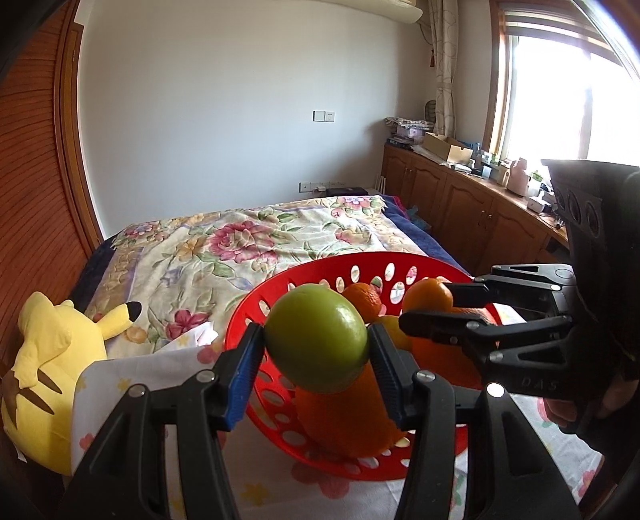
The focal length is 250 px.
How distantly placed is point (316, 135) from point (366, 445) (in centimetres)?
195.5

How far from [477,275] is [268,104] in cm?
182.2

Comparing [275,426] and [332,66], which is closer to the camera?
[275,426]

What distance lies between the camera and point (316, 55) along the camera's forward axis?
4.295 ft

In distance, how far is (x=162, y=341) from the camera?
20.96 inches

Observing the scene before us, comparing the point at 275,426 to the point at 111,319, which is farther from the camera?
the point at 111,319

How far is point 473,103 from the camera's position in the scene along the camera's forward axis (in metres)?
1.286

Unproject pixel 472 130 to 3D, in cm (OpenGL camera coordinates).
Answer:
(119.2, 103.7, -140.0)

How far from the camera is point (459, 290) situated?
0.498ft

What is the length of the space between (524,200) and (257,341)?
1.613 meters

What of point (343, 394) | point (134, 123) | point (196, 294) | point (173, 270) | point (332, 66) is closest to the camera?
point (343, 394)

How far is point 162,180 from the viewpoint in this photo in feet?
4.948

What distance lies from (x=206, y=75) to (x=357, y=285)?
5.885 feet

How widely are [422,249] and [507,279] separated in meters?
0.905

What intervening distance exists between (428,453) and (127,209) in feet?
7.197

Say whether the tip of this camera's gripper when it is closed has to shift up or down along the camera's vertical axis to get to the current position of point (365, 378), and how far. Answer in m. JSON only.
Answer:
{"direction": "down", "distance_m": 0.032}

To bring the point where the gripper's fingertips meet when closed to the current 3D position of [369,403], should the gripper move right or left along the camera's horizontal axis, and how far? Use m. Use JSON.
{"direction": "right", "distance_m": 0.030}

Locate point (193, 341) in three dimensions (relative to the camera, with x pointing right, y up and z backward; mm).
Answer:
(-255, -158, -443)

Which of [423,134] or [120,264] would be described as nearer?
[120,264]

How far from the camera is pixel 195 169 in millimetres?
1568

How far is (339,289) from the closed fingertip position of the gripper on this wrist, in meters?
0.155

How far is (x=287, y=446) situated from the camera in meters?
0.108

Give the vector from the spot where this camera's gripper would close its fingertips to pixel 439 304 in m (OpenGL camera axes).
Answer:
(0.078, 0.010, -0.012)

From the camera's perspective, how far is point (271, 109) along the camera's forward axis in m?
1.495

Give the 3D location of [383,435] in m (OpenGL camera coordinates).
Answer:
(0.038, -0.099, -0.114)

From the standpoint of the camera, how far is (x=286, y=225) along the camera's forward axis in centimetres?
105.0

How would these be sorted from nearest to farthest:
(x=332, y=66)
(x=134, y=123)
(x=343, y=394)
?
(x=343, y=394)
(x=134, y=123)
(x=332, y=66)
